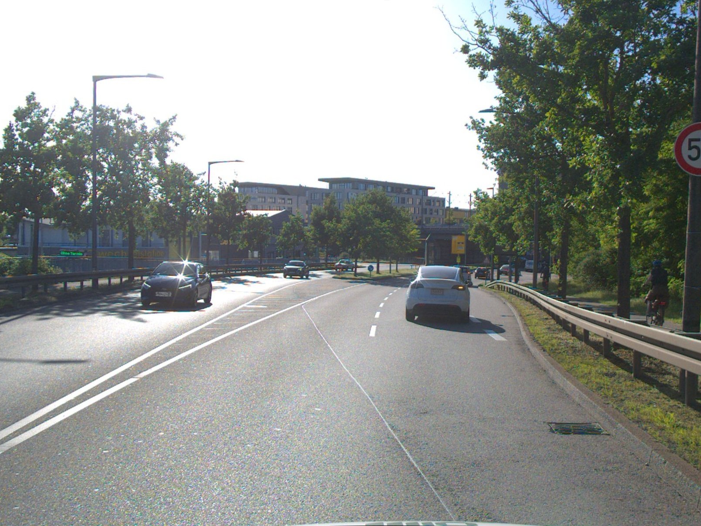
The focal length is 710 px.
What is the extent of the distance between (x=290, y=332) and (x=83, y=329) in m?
4.51

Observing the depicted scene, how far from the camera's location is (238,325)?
18.0m

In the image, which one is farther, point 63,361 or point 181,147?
point 181,147

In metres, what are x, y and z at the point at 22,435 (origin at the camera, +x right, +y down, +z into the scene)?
(-2.87, 1.44, 6.34)

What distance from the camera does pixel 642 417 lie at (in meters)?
6.79

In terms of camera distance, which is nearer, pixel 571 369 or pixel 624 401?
pixel 624 401

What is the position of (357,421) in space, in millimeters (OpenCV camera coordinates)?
(75, 1535, 7235)

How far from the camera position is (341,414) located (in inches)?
296

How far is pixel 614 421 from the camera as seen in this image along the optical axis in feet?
22.6

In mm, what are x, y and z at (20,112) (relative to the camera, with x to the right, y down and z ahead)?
(-10721, -4646, 23506)

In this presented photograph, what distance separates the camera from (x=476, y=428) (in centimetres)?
708

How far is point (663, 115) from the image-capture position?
32.5 ft

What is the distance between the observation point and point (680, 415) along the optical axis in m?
6.91

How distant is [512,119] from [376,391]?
15.1 meters

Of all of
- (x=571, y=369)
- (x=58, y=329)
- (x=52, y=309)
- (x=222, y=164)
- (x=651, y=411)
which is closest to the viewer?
(x=651, y=411)

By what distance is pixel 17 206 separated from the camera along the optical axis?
22728 mm

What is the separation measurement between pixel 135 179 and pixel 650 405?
31.4 m

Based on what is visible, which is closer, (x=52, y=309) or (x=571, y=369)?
(x=571, y=369)

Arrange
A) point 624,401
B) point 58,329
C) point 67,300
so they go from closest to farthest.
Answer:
point 624,401
point 58,329
point 67,300

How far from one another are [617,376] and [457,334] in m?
7.81

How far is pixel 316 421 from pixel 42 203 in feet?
70.3

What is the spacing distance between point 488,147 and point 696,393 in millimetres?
18147

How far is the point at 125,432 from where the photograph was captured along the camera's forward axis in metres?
6.58
